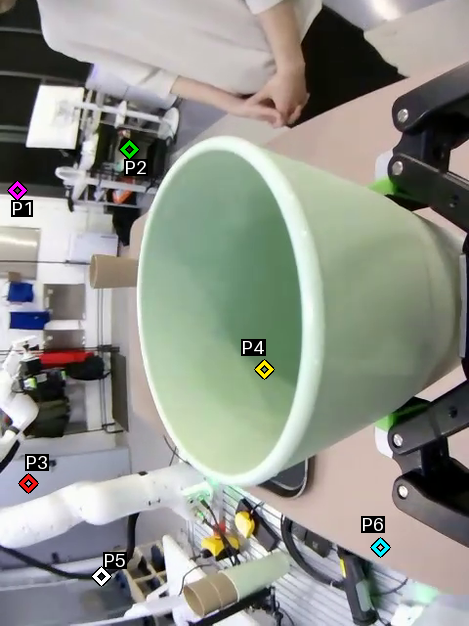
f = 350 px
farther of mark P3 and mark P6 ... mark P3
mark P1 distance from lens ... 3.51 metres
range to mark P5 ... 0.69 metres
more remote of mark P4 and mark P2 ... mark P2
